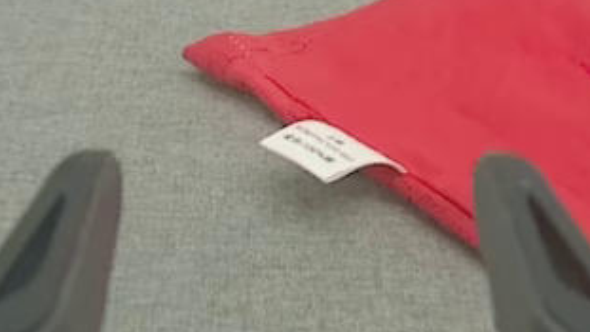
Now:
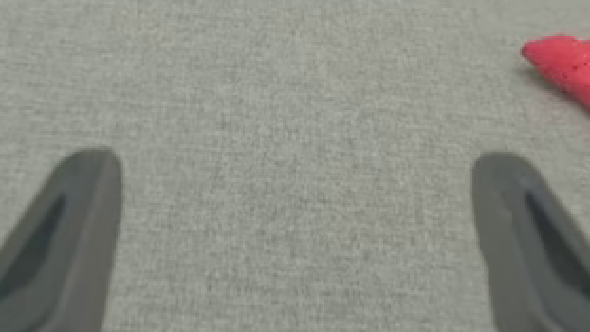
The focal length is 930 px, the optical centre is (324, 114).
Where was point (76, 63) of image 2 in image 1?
[25, 126]
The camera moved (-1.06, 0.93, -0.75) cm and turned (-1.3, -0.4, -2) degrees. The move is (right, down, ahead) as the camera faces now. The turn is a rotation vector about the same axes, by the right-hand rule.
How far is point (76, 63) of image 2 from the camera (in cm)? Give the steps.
Same point in image 1: (25, 126)
Lens distortion: small
Corrected for the turn = (25, 126) rotated by (1.3, 0.4, 2) degrees = (32, 95)
Parallax in x = 32 - 76 = -44 px
Pixels from centre = 32 - 324 = -292 px
Depth = (focal length * move right - pixels from centre * move ahead) / parallax = (930 * (-1.06) - (-292) * (-0.75)) / (-44) = (-985.8 - 219) / (-44) = -1204.8 / (-44) = 27.4 cm
